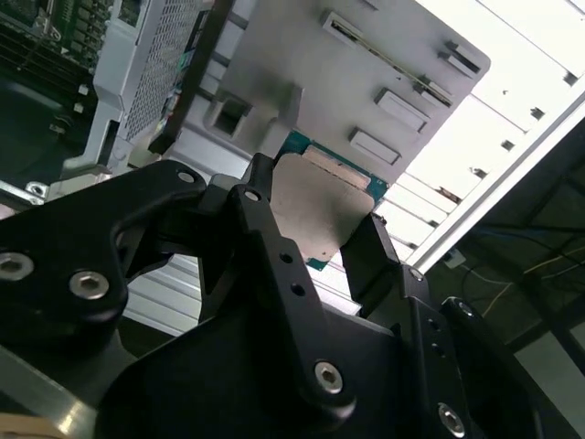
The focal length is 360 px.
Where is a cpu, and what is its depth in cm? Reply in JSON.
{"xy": [325, 218], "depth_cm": 15.2}
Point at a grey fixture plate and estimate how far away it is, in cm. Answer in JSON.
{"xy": [402, 63], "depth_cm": 34.7}
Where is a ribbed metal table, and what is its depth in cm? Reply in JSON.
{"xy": [483, 138], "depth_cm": 39.0}
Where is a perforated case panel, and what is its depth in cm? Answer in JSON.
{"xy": [154, 63], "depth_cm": 24.7}
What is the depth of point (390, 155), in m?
0.386
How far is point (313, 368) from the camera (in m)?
0.063
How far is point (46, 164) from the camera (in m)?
0.290
